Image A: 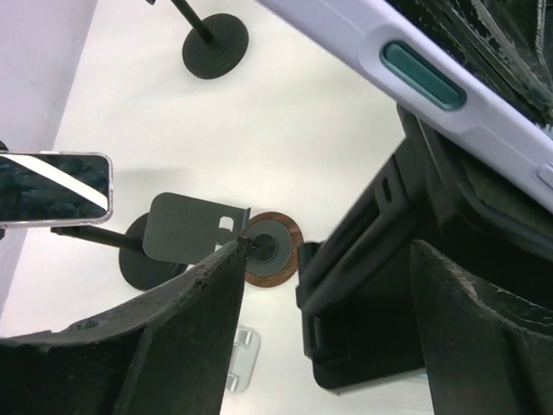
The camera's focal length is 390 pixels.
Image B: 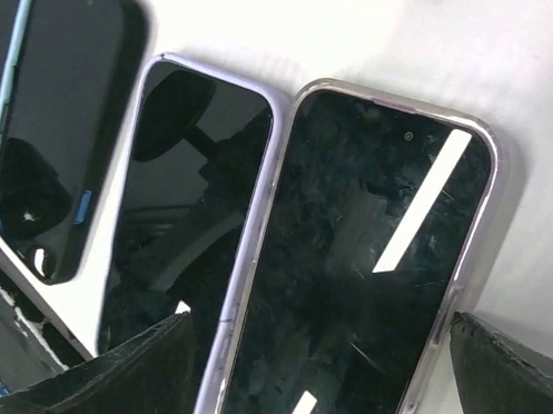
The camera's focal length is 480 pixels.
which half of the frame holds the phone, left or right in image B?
right
